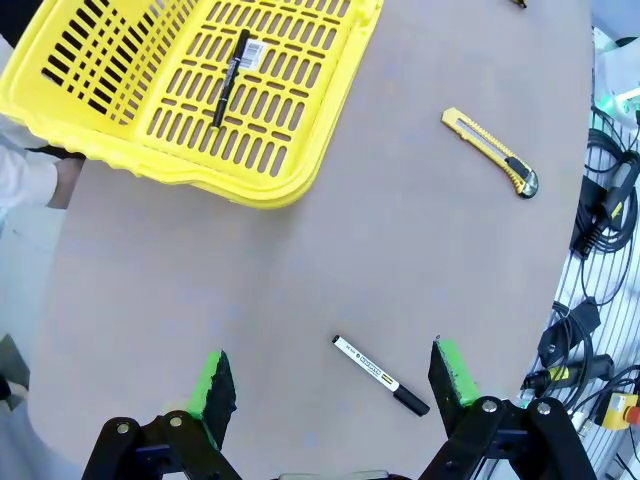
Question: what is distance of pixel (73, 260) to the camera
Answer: 359 millimetres

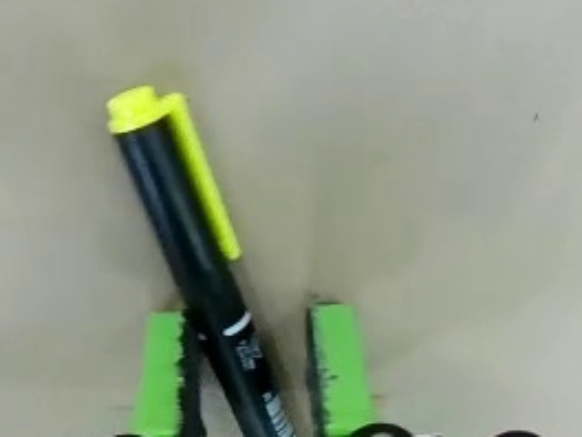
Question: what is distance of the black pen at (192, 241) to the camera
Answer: 143 millimetres

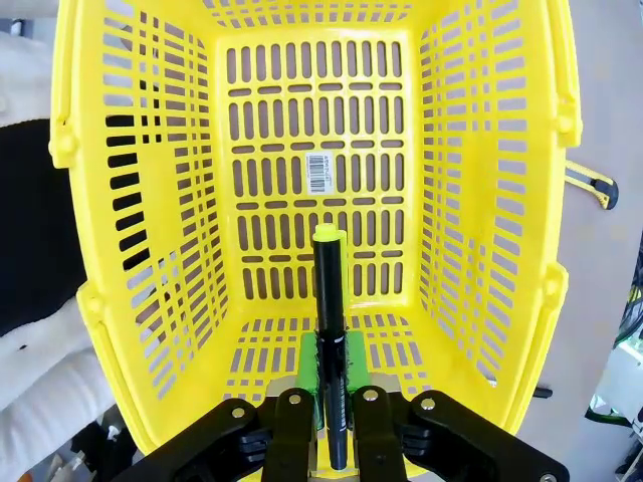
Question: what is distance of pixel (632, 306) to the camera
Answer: 488 millimetres

